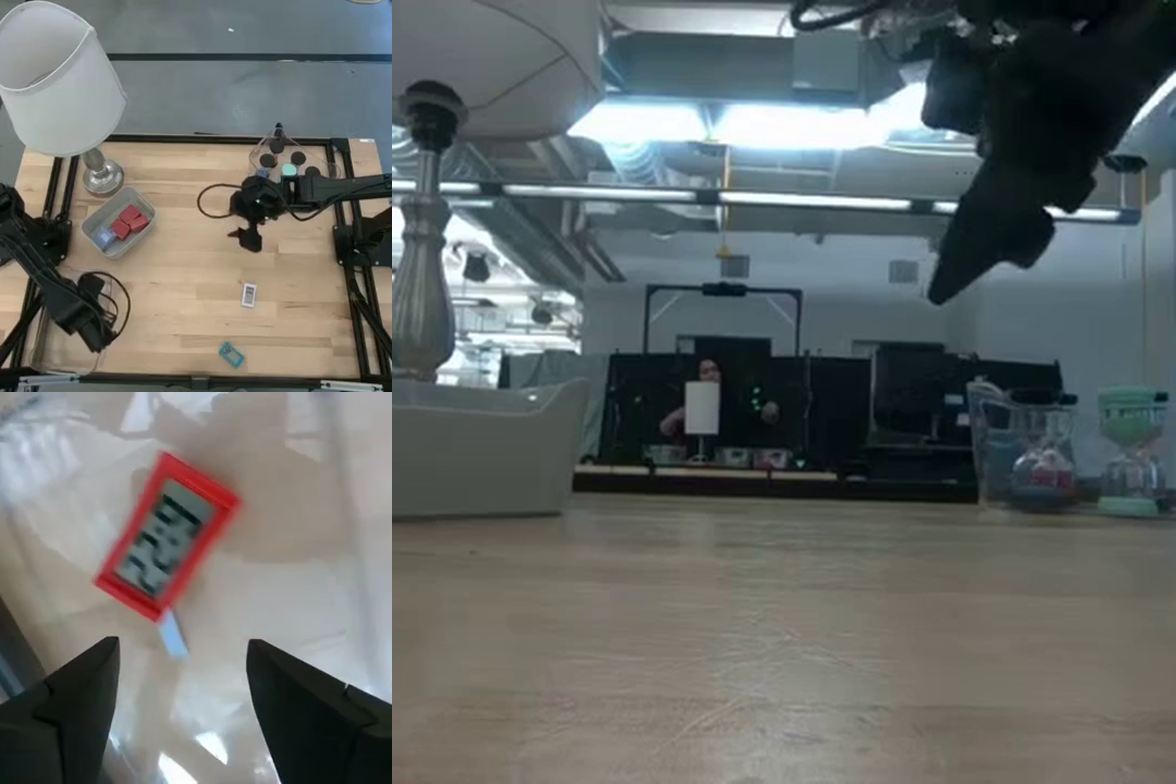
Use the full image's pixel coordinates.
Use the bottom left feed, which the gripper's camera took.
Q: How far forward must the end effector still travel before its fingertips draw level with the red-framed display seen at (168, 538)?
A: 4.3 centimeters from the fingertips.
